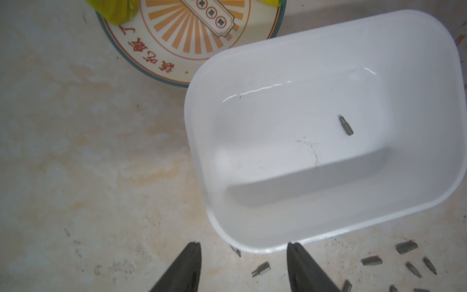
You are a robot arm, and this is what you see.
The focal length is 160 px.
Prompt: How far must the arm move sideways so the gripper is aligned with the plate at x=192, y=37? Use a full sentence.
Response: With respect to the gripper tips, the lateral displacement of the plate at x=192, y=37 is 5.1 cm left.

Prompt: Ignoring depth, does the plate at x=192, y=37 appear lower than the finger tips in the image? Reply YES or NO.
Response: NO.

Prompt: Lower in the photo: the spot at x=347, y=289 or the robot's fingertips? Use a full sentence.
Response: The spot at x=347, y=289 is lower in the photo.

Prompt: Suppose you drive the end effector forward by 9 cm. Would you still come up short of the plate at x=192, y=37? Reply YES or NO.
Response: YES

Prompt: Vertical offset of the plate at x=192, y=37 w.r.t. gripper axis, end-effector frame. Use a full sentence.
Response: The up/down move of the end effector in its own frame that lines it up with the plate at x=192, y=37 is 11.3 cm up.

